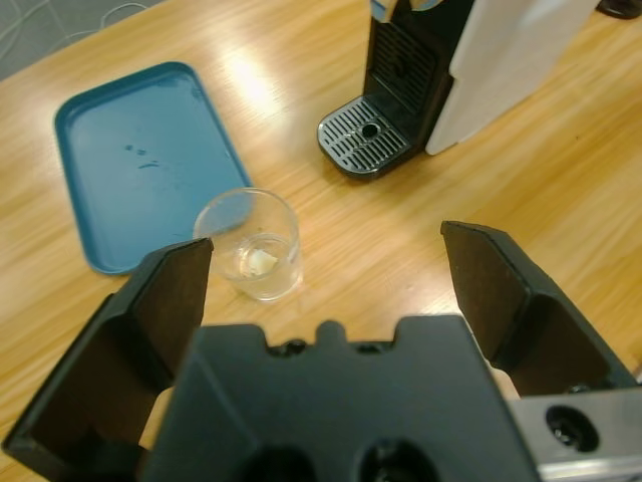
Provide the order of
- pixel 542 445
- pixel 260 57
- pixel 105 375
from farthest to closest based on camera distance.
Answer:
pixel 260 57
pixel 105 375
pixel 542 445

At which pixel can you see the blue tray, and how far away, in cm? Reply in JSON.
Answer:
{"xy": [141, 160], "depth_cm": 32.2}

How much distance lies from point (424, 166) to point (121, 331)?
31.9 centimetres

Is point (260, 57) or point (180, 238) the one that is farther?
point (260, 57)

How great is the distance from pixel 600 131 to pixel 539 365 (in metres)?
0.415

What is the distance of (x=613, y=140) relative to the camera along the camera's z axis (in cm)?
33.7

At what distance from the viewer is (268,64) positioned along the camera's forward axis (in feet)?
1.213

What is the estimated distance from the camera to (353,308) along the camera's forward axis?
0.902ft

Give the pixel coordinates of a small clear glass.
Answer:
(250,247)

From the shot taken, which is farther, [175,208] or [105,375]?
[175,208]

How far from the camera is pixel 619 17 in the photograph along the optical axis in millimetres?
407

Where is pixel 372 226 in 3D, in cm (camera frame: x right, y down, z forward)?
(4.6, -3.4, 30.1)

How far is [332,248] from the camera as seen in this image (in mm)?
294

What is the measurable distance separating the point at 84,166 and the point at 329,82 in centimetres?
29.2

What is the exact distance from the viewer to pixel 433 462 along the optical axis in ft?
0.127

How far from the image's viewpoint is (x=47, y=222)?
299 mm

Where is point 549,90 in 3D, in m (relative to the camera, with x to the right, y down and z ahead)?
(0.271, -0.207, 0.360)

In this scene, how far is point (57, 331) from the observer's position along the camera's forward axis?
0.871 feet

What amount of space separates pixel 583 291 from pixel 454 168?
0.564 ft
